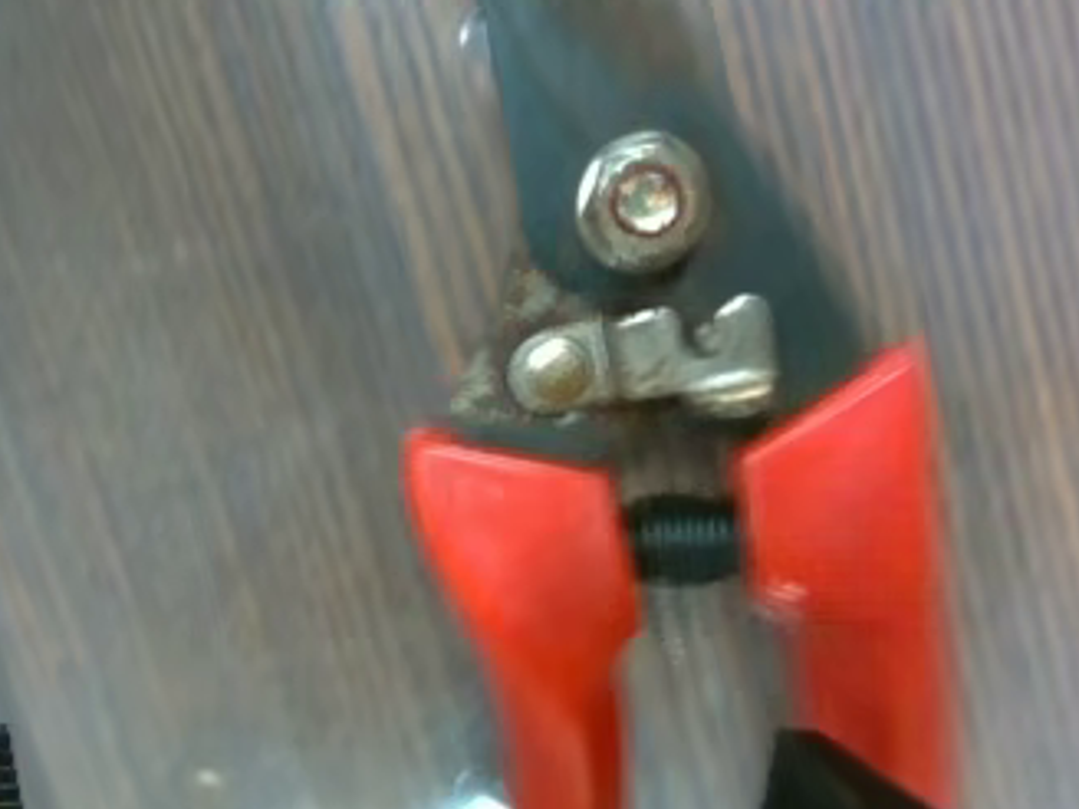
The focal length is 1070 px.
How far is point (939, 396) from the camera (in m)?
0.115
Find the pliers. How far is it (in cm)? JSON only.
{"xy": [679, 327], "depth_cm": 10.5}
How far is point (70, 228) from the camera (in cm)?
12.4
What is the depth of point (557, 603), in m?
0.104
